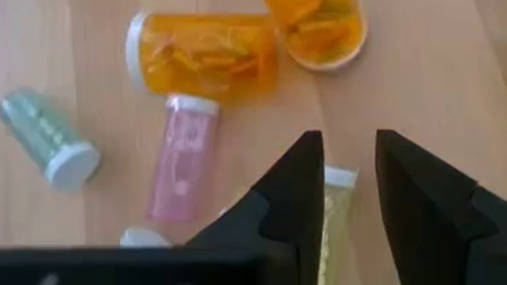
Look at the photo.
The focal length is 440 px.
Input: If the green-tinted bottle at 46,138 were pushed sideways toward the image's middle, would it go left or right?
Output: Right.
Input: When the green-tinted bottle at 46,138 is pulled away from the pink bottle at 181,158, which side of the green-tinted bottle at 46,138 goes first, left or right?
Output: Left.
